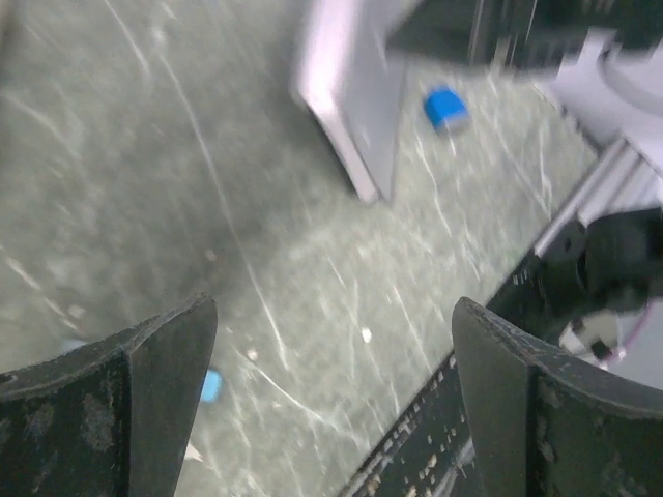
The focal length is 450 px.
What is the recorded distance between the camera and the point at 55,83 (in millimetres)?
411

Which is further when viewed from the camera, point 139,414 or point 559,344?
point 559,344

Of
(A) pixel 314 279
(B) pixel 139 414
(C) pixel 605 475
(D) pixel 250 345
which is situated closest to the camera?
(C) pixel 605 475

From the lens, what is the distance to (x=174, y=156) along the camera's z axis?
1.385 ft

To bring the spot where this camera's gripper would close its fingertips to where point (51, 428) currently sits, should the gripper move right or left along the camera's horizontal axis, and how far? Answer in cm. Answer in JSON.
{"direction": "left", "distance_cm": 4.4}

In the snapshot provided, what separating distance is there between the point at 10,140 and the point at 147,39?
0.525 feet

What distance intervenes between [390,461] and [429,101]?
1.266 ft

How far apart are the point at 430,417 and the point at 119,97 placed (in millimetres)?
417

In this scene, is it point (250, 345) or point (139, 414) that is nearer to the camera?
point (139, 414)

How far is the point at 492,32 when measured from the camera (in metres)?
0.22

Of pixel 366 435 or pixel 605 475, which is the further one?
pixel 366 435

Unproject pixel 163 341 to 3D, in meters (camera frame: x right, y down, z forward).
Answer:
(-0.041, 0.022, 0.110)

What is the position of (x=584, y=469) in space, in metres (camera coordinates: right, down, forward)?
(0.038, 0.033, 0.064)

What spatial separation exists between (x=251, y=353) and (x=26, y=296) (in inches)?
7.02

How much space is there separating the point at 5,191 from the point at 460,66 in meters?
0.36

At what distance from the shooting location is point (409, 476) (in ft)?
1.28

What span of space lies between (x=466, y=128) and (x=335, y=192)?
20.1 centimetres

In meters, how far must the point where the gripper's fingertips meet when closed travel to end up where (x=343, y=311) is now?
0.28

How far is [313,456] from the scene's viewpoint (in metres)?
0.38

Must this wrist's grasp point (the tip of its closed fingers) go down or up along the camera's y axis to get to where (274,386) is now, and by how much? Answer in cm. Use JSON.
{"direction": "down", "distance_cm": 10.0}

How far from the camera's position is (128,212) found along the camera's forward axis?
1.295 feet

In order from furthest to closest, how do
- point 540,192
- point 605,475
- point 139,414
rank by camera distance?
point 540,192
point 139,414
point 605,475

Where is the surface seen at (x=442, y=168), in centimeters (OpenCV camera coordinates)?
(12.9, -9.2, 51.1)

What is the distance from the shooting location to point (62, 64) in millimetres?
419

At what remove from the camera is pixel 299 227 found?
0.44 meters

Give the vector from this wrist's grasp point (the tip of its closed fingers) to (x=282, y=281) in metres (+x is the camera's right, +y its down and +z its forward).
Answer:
(-0.045, 0.012, 0.265)

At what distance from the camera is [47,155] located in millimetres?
390
